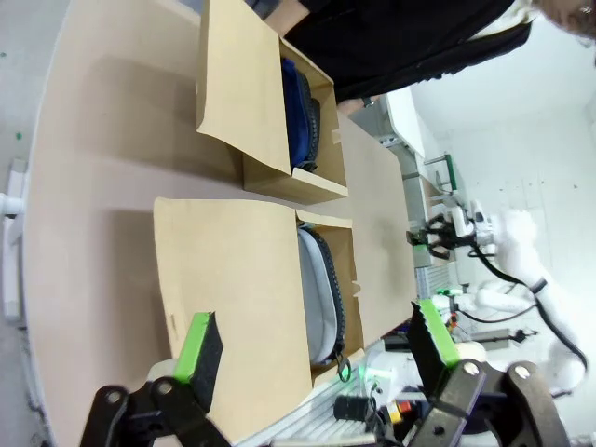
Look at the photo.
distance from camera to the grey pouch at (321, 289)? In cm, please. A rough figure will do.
49 centimeters
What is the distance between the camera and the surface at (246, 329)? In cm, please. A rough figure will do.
34 centimeters
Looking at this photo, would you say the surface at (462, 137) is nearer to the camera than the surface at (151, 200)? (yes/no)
no
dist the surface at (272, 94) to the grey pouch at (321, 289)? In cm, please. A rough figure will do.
29 centimeters
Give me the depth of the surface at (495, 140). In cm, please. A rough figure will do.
285 centimeters
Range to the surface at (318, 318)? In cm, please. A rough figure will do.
48 centimeters
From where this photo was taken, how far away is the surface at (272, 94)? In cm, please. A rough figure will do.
45 centimeters
